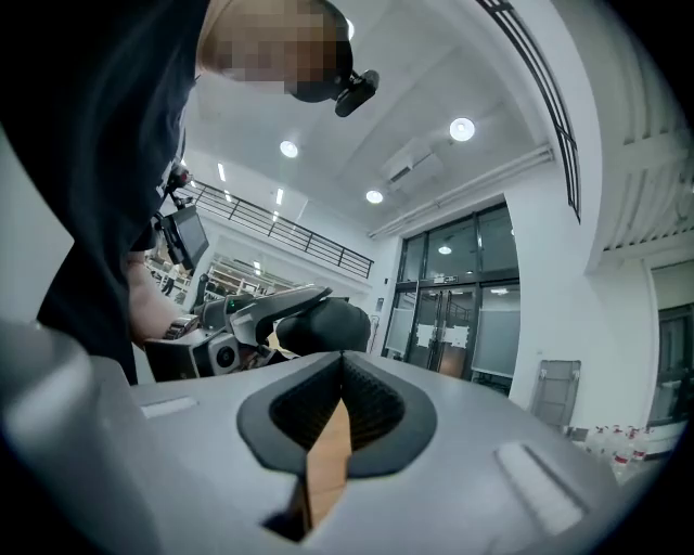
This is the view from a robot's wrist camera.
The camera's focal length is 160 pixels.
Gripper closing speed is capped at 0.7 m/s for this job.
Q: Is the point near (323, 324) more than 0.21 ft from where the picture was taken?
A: yes
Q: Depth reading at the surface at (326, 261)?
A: 16.0 ft
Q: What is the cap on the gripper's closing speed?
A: 0.7 m/s
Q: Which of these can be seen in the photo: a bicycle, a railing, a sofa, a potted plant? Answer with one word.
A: Railing
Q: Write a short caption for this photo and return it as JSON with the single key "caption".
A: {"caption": "Fisheye view from a gripper, with a person in dark clothing leaning in at the left of a bright, high-ceilinged room"}
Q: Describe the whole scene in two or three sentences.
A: A wide fisheye camera looks out over a grey gripper with dark, textured fingers in a tall white room. A person in dark clothes leans in from the left, with their face blurred out and a device strapped to their head. Behind them are tall dark-framed glass doors, round ceiling lights and an upper level with a black railing.
